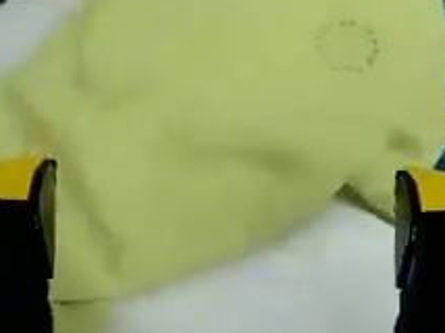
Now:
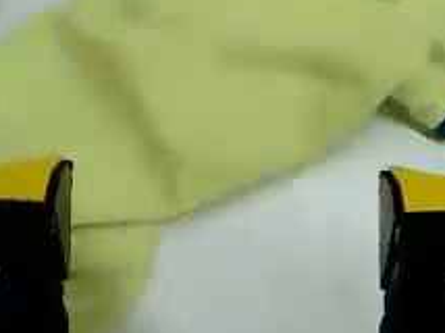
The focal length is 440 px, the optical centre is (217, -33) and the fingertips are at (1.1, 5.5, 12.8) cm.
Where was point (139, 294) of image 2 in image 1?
out of view
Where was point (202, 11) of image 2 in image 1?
[157, 80]
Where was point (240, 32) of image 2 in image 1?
[194, 104]
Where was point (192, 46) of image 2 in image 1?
[145, 119]
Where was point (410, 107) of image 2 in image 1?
[367, 195]
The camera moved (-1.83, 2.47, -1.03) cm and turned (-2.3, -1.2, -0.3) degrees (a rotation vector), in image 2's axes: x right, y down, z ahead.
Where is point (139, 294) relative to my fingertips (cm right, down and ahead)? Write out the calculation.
Same point in image 1: out of view, so can't triangulate
Depth by eye ~ 12.4 cm
Right of the camera ~ -2.8 cm
Down from the camera ~ 11.7 cm
Offset = (right, down, depth) - fingertips = (-2.8, 11.7, 12.4) - (1.1, 5.5, 12.8) = (-3.9, 6.2, -0.4) cm
Between the fingers? no
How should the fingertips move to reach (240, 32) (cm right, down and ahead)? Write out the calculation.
Same point in image 1: (194, 104)
Lens distortion: too large to triangulate
Depth by eye ~ 18.7 cm
Right of the camera = (x - centre x) * depth / focal length = (240 - 217) * 18.7 / 440 = 1.0 cm
Down from the camera = (y - centre y) * depth / focal length = (32 - (-33)) * 18.7 / 440 = 2.8 cm
Offset = (right, down, depth) - fingertips = (1.0, 2.8, 18.7) - (1.1, 5.5, 12.8) = (-0.1, -2.7, 5.9) cm
Between the fingers? no
